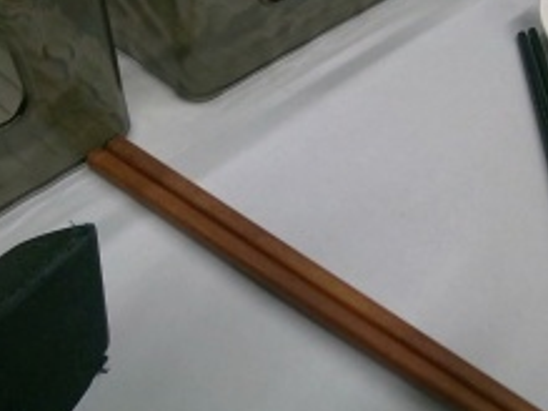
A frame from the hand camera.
The distance between the lens and the brown chopsticks at column 351, row 314 is 16.0 cm.
A straight line from the brown chopsticks at column 351, row 314 to the surface at column 504, row 254 would be 6.2 cm long.
Behind the surface at column 213, row 256, at a greater camera distance, sits the surface at column 456, row 144, by 3.8 cm.
